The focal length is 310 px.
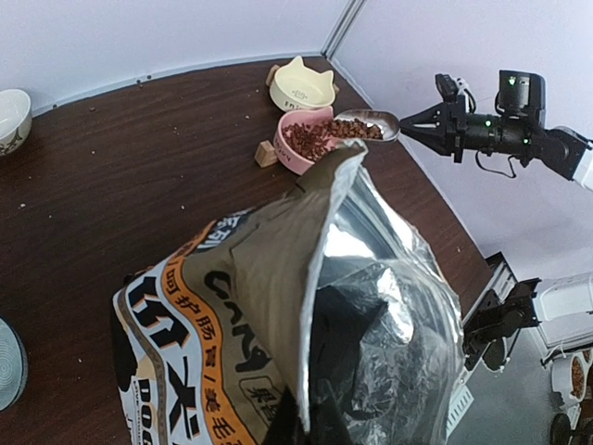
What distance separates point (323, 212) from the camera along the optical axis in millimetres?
102

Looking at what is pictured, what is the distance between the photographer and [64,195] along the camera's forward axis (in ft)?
1.166

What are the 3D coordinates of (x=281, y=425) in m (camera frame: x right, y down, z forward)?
(-0.006, 0.047, 0.066)

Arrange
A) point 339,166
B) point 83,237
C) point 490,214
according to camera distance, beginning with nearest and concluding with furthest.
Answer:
point 339,166, point 83,237, point 490,214

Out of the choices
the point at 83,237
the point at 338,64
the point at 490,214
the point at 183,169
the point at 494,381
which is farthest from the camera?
the point at 338,64

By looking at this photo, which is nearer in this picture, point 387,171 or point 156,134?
point 156,134

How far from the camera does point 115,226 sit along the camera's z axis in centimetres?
37.2

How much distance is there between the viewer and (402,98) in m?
0.704

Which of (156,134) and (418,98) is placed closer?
(156,134)

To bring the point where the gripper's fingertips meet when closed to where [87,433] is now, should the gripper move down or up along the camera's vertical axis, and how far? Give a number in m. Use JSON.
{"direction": "down", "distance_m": 0.182}

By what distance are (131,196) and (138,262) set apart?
10.3 centimetres

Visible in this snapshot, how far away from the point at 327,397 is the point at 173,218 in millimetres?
389

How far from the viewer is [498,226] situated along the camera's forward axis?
25.34 inches

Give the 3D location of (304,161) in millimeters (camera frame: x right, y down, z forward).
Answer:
(-1, -109, 477)

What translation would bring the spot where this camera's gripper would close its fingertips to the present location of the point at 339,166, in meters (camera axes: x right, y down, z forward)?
(0.013, -0.080, 0.035)

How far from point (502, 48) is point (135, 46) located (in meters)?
0.714

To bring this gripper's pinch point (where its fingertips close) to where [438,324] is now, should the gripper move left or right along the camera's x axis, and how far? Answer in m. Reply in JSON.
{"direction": "right", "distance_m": 0.071}

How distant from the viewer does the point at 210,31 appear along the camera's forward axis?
20.71 inches

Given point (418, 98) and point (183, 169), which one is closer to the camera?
point (183, 169)

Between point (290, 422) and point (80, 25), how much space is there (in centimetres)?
58.6

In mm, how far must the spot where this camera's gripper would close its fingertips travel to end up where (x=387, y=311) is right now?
64

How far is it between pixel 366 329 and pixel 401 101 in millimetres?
715

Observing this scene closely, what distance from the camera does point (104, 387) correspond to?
283mm

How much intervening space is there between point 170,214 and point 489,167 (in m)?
0.649

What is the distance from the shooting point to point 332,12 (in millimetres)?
657

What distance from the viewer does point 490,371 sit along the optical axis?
50.3 cm

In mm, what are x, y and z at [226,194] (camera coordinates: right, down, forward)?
(-119, -57, 460)
